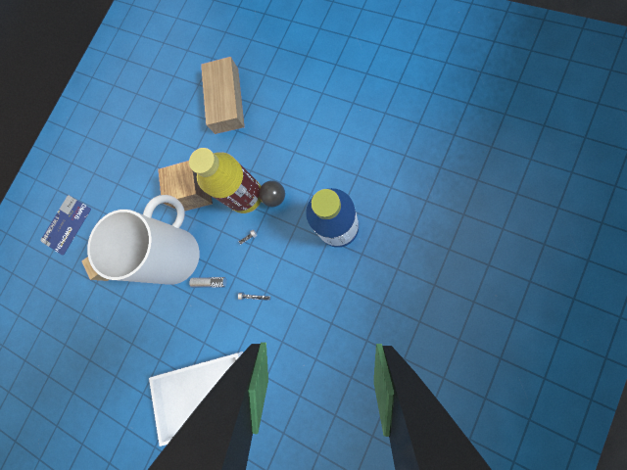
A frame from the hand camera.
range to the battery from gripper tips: 15.4 inches
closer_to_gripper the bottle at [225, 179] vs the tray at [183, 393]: the bottle
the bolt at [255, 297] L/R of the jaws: left
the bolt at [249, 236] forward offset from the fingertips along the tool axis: 14.2 inches
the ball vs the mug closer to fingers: the ball
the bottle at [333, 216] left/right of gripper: right
